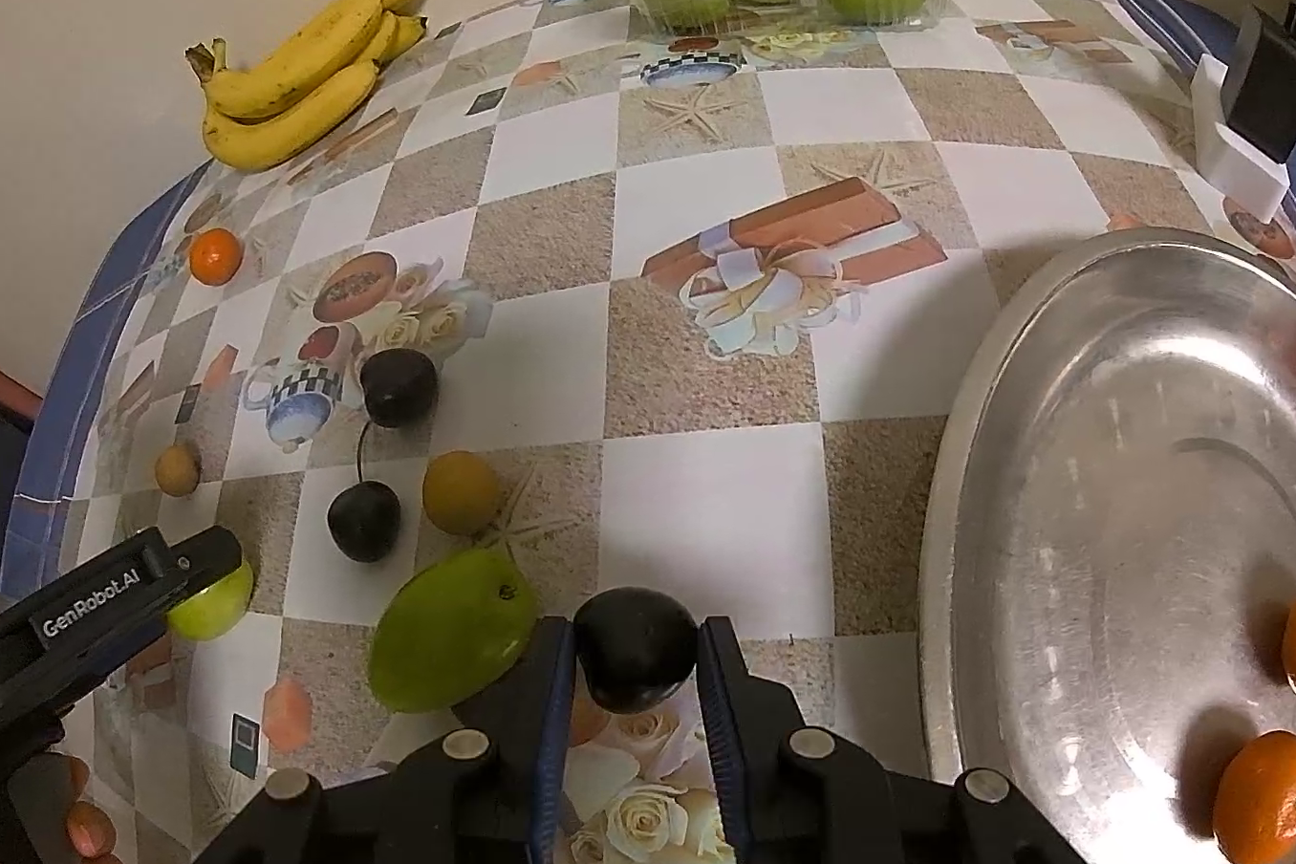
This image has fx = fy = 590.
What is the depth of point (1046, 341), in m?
0.128
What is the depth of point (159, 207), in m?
0.443
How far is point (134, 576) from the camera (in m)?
0.119
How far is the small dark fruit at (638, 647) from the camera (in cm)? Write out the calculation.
Real span ≈ 2.6 cm
Edge pixels: (619, 588), (656, 703)
Span in pixels = √((656 - 619)² + (703 - 588)²) = 121 px
Depth = focal length × real span / span in pixels = 590 × 2.6 / 121 = 12.7 cm
